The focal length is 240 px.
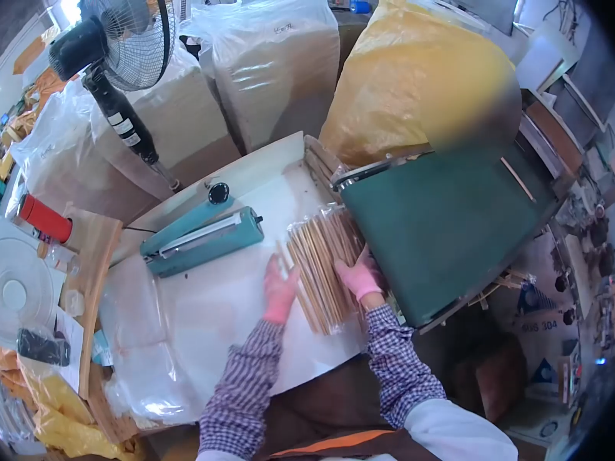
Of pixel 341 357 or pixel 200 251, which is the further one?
pixel 200 251

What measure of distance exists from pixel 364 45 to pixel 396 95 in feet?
0.503

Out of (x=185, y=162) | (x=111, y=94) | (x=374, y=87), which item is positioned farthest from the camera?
(x=185, y=162)

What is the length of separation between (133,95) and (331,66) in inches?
29.32

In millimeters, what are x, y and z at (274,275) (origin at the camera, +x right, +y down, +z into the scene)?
(-65, 92, 469)

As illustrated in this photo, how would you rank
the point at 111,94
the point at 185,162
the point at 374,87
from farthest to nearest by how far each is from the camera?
the point at 185,162 > the point at 374,87 > the point at 111,94

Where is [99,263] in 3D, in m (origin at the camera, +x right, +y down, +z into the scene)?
(-0.496, 0.085, 0.403)

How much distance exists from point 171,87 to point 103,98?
335 millimetres

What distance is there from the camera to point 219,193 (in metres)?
0.429

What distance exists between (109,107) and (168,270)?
44.2cm

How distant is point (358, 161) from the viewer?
25.34 inches

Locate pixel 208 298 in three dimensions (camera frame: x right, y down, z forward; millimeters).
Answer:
(-239, 167, 525)

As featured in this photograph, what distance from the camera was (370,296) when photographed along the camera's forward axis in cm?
41.8

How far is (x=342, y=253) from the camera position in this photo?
508 millimetres

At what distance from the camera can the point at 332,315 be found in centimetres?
48.8

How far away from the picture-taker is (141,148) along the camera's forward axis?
0.487 metres

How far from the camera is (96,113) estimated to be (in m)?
0.510

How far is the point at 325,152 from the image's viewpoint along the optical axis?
570 mm

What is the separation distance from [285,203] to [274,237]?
3.77 inches

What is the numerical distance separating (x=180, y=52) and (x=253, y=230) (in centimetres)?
68.6

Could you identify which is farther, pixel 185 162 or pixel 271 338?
pixel 185 162

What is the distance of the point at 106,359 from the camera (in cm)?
40.7

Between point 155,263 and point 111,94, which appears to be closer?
point 111,94
